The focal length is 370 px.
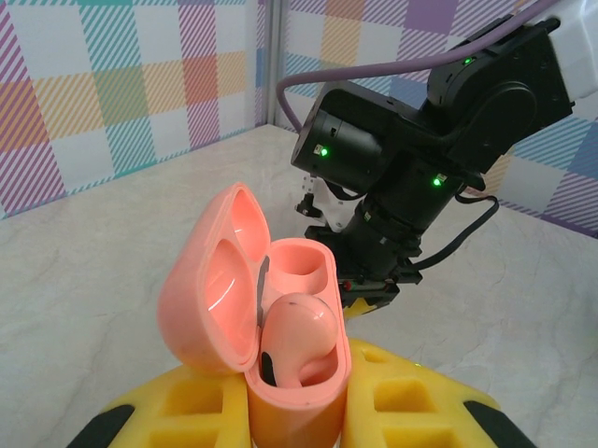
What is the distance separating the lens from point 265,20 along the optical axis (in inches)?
32.06

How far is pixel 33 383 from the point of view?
318 millimetres

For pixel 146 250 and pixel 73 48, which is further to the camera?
pixel 73 48

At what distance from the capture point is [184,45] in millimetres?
675

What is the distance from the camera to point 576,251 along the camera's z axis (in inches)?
22.03

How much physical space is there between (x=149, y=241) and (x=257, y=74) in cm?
54.4

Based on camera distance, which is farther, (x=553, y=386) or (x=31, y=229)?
(x=31, y=229)

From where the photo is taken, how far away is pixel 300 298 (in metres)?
0.07

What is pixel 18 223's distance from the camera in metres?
0.50

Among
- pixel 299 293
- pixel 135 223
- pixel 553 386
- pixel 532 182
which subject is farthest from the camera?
pixel 532 182

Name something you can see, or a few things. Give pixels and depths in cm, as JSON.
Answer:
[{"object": "pink case", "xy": [299, 411], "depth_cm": 6.2}]

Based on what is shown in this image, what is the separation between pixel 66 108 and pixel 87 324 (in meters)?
0.35

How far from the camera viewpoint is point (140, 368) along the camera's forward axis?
1.111 feet

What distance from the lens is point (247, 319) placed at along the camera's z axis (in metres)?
0.07

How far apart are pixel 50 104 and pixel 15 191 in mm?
139

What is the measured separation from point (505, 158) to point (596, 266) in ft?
0.80

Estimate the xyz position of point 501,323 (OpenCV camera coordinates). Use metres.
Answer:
(0.241, 0.114, 0.423)

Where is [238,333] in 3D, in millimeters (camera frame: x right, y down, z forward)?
(-10, 21, 70)
